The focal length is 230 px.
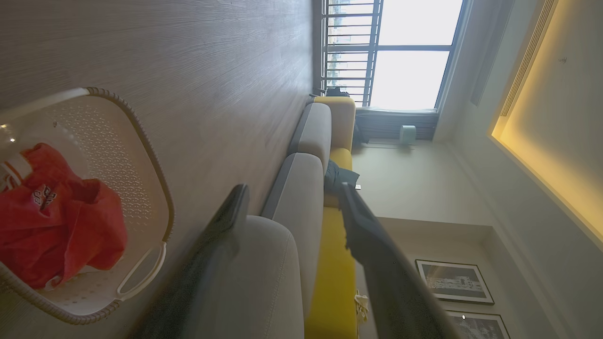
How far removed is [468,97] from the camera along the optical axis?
10.225 ft

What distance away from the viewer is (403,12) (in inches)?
120.53

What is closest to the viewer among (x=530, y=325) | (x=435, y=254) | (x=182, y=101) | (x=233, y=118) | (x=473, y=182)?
(x=182, y=101)

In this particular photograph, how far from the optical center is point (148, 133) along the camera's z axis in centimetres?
56.7

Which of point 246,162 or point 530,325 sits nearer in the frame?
point 246,162

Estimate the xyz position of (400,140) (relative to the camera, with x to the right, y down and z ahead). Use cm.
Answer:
(145.5, -31.2, 333.8)

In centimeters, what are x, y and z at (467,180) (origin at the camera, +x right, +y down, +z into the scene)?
(201.0, 22.4, 273.1)

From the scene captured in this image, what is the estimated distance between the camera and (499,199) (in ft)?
7.848

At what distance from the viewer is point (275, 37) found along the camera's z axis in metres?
1.535

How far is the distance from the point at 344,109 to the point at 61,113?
269.7 cm

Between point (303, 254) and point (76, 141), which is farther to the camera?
point (303, 254)

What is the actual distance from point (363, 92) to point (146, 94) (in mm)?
3530

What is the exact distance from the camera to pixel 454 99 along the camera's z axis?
3.161 meters

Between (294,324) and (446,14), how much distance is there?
12.900 feet

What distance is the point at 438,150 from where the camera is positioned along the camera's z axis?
10.725ft

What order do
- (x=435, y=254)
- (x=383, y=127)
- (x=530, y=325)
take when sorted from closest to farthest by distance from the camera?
(x=530, y=325)
(x=435, y=254)
(x=383, y=127)

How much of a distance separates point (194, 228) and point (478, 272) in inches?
102.23

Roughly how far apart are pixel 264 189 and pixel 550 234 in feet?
7.810

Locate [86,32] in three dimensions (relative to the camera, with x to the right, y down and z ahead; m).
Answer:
(-0.398, -0.242, 0.406)

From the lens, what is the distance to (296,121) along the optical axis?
2.281 m

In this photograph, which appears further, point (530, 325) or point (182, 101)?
point (530, 325)

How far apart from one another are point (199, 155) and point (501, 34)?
3614mm

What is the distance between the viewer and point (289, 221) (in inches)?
50.74
